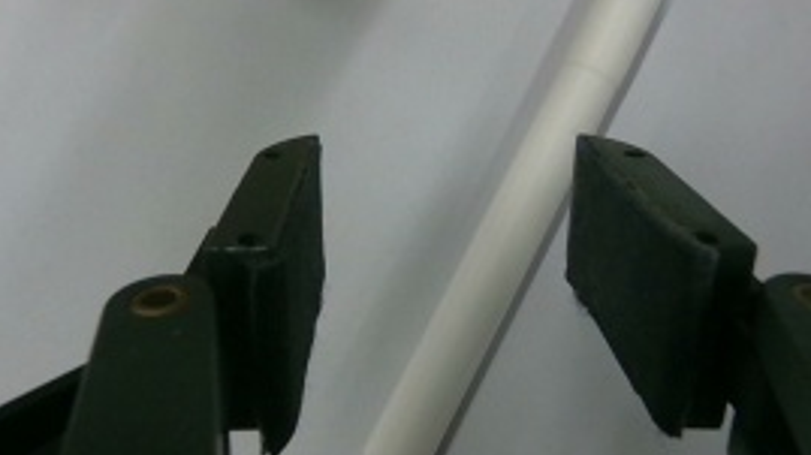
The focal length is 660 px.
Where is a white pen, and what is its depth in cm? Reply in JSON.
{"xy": [520, 233], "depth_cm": 14.0}
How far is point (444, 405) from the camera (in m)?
0.135
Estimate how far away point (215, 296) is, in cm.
7.3
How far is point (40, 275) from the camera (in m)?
0.170
